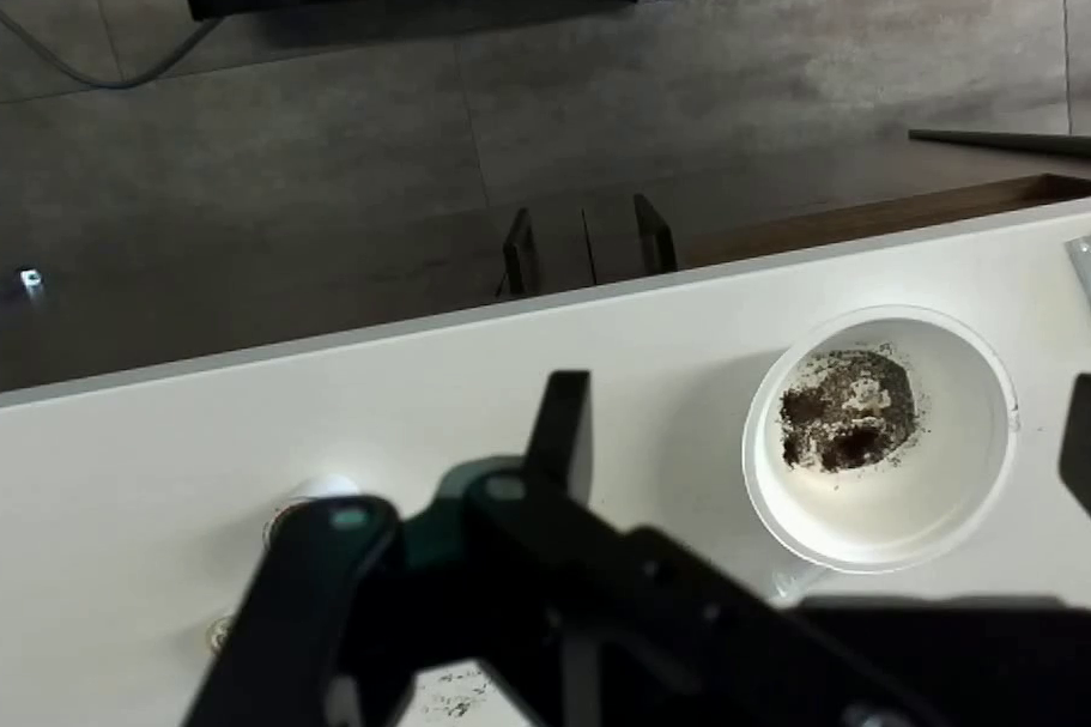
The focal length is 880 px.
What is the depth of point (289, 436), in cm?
49.5
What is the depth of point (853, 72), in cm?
143.1
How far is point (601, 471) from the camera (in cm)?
51.7
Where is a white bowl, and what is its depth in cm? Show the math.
Position in the image: (947, 430)
Edge pixels: (836, 569), (922, 309)
Size in the image = √((922 − 836)² + (569 − 309)²) = 274 px
Real size ≈ 15.1 cm
Distance from the camera = focal length × real size ÷ size in the image = 880 × 15.1 ÷ 274 = 48.5 cm
